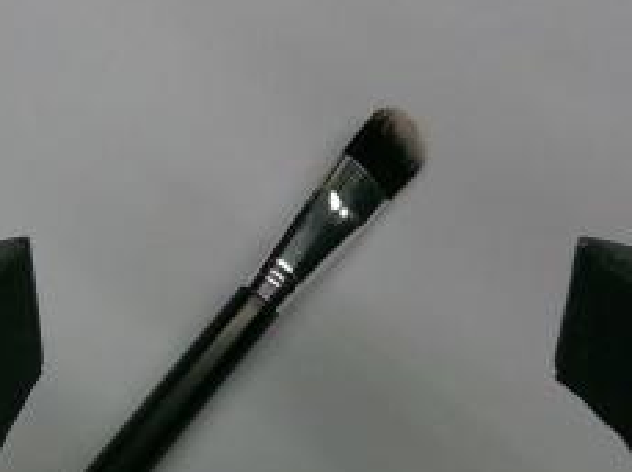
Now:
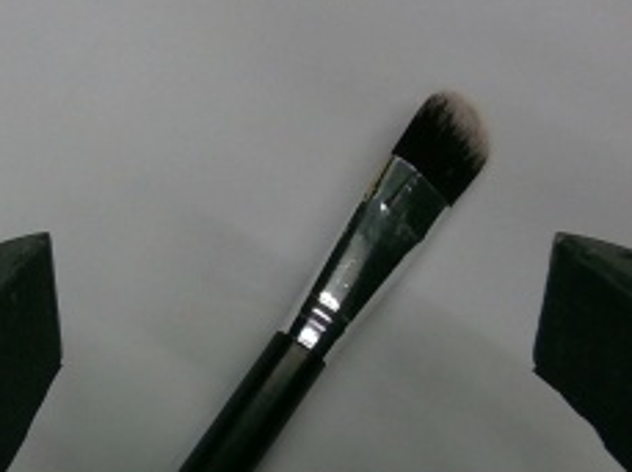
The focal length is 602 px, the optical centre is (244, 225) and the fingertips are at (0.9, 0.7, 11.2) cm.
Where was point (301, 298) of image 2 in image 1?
[263, 260]
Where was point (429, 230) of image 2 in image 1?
[370, 216]
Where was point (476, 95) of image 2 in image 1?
[416, 113]
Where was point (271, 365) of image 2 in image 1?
[230, 316]
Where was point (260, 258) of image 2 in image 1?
[231, 229]
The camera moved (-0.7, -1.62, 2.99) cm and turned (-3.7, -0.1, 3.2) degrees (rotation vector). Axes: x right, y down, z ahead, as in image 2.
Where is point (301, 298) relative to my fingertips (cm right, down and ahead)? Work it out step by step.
In image 1: (263, 260)
Lens distortion: small
With the camera's turn undone = (263, 260) rotated by (3.7, 0.1, -3.2) degrees = (265, 220)
Parallax in y = 220 - 298 = -78 px
Pixels from centre = 220 - 225 = -5 px
Depth = (focal length * move down - pixels from centre * move ahead) / parallax = (602 * (-1.62) - (-5) * 2.99) / (-78) = (-975.24 - (-14.95)) / (-78) = -960.29 / (-78) = 12.3 cm
Right of the camera = (x - centre x) * depth / focal length = (301 - 244) * 12.3 / 602 = 1.2 cm
Down from the camera = (y - centre y) * depth / focal length = (298 - 225) * 12.3 / 602 = 1.5 cm
Offset = (right, down, depth) - fingertips = (1.2, 1.5, 12.3) - (0.9, 0.7, 11.2) = (0.3, 0.8, 1.1) cm
Between the fingers? maybe
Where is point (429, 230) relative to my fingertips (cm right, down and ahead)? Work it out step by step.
In image 1: (370, 216)
Lens distortion: small
With the camera's turn undone = (370, 216) rotated by (3.7, 0.1, -3.2) degrees = (370, 170)
Parallax in y = 170 - 230 = -60 px
Pixels from centre = 170 - 225 = -55 px
Depth = (focal length * move down - pixels from centre * move ahead) / parallax = (602 * (-1.62) - (-55) * 2.99) / (-60) = (-975.24 - (-164.45)) / (-60) = -810.79 / (-60) = 13.5 cm
Right of the camera = (x - centre x) * depth / focal length = (429 - 244) * 13.5 / 602 = 4.1 cm
Down from the camera = (y - centre y) * depth / focal length = (230 - 225) * 13.5 / 602 = 0.1 cm
Offset = (right, down, depth) - fingertips = (4.1, 0.1, 13.5) - (0.9, 0.7, 11.2) = (3.2, -0.6, 2.3) cm
Between the fingers? no
